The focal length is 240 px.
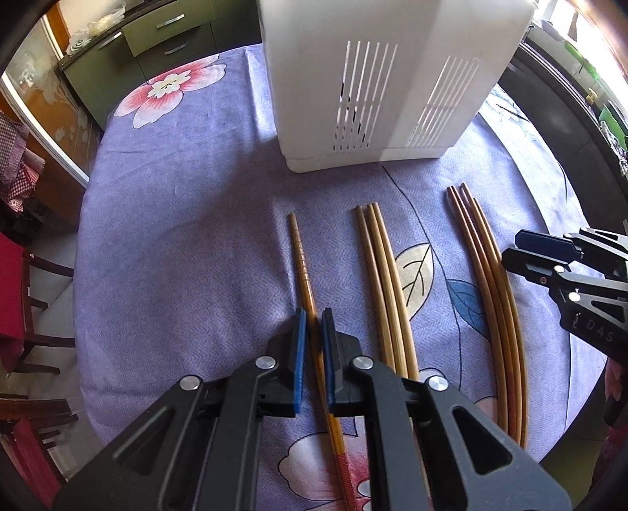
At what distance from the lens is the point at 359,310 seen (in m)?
0.132

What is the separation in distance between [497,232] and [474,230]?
0.095 ft

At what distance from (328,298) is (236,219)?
7.6 centimetres

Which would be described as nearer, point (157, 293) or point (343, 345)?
point (343, 345)

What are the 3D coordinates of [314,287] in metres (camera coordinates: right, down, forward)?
(0.001, 0.017, 0.135)

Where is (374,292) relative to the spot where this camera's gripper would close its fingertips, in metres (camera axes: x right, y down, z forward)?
(0.036, -0.015, 0.003)

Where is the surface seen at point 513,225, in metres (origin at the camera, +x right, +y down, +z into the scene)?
(0.173, -0.027, 0.153)

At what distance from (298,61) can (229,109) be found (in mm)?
139

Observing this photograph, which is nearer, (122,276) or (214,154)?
(122,276)

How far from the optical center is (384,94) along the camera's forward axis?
0.100 m

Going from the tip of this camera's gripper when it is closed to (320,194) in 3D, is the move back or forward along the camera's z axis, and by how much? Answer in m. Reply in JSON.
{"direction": "forward", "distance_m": 0.023}

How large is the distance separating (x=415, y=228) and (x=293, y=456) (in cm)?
16.1

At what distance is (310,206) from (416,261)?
0.247 ft

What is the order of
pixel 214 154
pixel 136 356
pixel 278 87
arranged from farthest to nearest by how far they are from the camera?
1. pixel 214 154
2. pixel 136 356
3. pixel 278 87

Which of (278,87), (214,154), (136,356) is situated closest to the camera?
(278,87)

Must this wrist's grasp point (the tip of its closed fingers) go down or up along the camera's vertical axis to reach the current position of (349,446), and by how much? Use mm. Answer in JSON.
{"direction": "down", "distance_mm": 73}

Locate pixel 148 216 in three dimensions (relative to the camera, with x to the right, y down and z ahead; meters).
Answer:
(-0.122, -0.031, 0.148)

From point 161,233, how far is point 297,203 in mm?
97

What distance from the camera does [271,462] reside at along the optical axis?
0.102 m

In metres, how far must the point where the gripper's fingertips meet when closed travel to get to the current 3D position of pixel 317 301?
0.011

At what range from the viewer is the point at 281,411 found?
6.7 cm

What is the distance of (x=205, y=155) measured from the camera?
0.165 m

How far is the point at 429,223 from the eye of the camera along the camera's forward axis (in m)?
0.150

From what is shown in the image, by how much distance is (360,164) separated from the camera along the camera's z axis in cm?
16.3

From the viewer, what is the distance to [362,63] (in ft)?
0.262

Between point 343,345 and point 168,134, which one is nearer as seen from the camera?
point 343,345

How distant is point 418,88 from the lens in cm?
9.6
